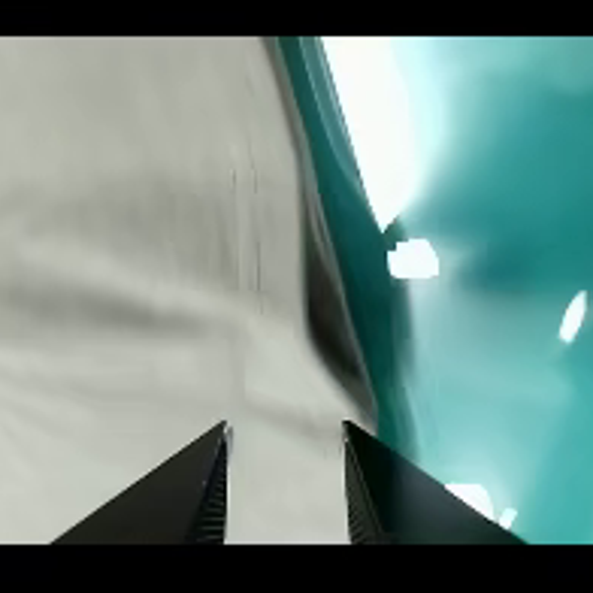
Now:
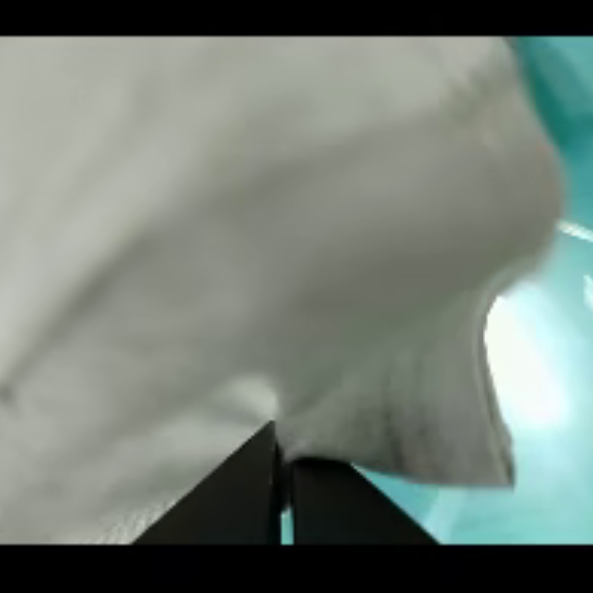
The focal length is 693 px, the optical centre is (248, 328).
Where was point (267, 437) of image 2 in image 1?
on the gripper
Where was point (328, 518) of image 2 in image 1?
on the gripper
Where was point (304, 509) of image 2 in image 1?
on the gripper
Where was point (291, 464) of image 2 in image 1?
on the gripper
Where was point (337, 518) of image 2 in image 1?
on the gripper
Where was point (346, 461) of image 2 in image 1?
on the gripper
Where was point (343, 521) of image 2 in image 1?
on the gripper
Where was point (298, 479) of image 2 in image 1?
on the gripper
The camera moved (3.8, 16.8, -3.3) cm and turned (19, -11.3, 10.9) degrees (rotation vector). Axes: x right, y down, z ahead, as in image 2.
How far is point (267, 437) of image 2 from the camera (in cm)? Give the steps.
In image 1: it moves with the camera, so can't triangulate
Depth by eye ≈ 15.2 cm
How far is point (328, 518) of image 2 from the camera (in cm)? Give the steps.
In image 1: it moves with the camera, so can't triangulate
Depth by eye ≈ 11.3 cm
